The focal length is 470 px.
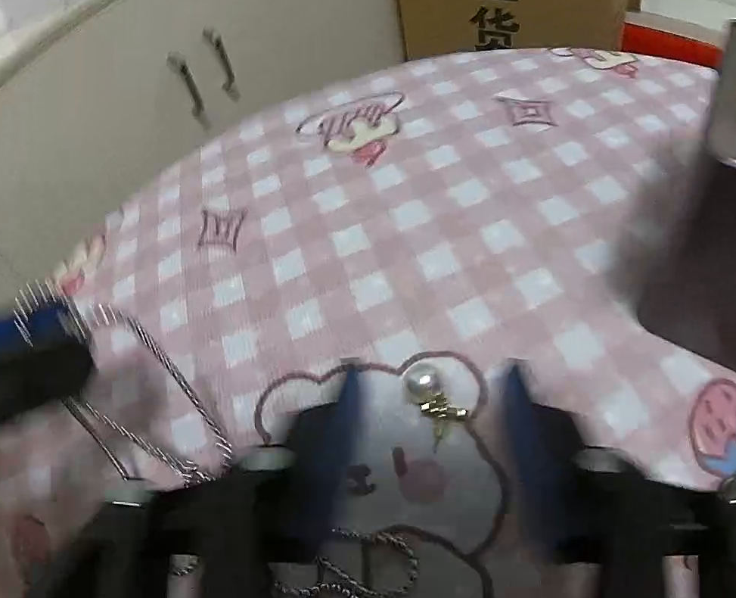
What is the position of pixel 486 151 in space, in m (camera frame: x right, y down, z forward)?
(0.047, -0.060, 0.179)

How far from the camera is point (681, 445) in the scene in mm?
101

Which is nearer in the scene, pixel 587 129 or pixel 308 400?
pixel 308 400

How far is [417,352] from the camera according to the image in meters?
0.137

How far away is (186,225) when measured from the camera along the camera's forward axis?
19.2 cm

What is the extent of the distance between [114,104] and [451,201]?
1.762ft

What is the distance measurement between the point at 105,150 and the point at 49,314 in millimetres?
529

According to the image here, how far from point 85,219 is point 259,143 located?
0.459 metres

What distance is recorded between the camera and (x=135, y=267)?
184 millimetres

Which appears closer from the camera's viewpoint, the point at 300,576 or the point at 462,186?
the point at 300,576

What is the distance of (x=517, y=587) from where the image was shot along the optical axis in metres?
0.094

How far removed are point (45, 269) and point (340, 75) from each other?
0.637 m

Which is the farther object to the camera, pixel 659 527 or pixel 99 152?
pixel 99 152

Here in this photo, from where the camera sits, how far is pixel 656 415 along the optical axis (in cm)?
10.8

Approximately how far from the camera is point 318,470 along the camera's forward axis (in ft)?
0.266

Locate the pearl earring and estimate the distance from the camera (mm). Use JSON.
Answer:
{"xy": [433, 396], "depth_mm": 128}

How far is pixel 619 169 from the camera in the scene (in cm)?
15.9

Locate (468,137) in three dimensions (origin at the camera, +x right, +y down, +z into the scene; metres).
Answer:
(0.042, -0.068, 0.186)
